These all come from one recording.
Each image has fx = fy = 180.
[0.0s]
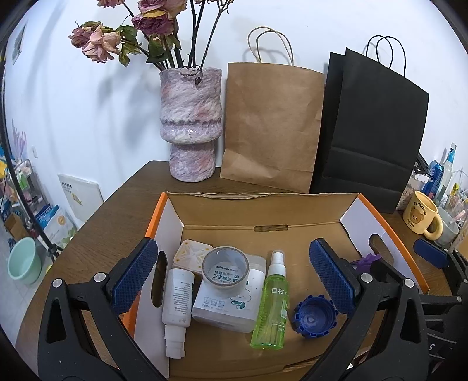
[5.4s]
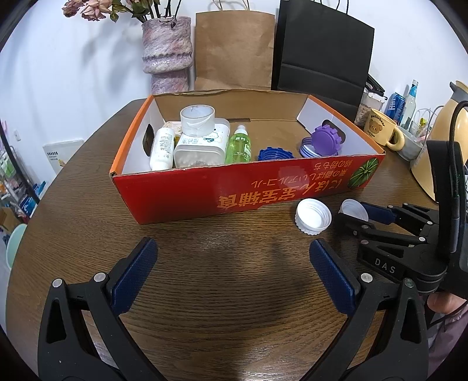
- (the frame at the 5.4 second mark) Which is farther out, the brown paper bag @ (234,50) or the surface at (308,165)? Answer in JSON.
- {"value": "brown paper bag @ (234,50)"}
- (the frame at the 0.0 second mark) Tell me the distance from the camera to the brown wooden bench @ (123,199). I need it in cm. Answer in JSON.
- {"value_cm": 31.8}
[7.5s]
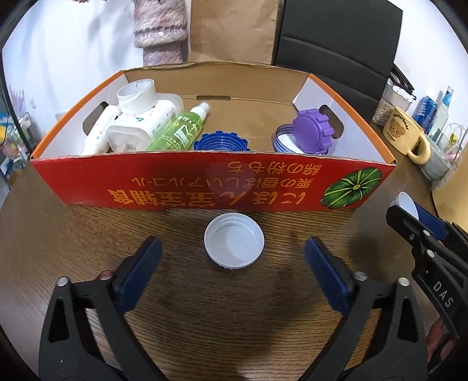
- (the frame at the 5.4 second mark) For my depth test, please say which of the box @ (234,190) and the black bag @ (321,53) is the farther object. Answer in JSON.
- {"value": "black bag"}
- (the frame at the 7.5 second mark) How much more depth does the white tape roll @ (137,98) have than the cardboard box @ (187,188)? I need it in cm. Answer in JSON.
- {"value_cm": 3.3}
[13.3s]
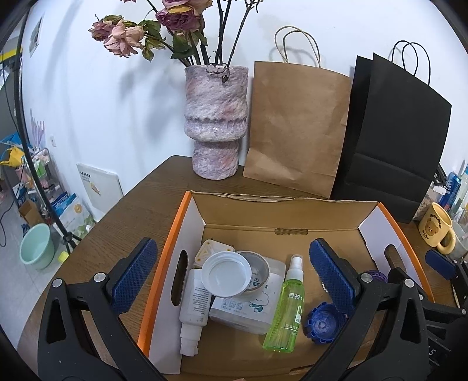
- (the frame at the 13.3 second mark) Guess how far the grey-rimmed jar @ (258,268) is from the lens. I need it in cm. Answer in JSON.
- {"value_cm": 15.3}
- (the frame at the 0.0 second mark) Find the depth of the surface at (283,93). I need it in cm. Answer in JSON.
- {"value_cm": 30.7}
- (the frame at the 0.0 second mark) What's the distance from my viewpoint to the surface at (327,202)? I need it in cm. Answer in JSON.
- {"value_cm": 26.7}
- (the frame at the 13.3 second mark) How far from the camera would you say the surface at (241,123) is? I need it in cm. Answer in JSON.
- {"value_cm": 33.8}
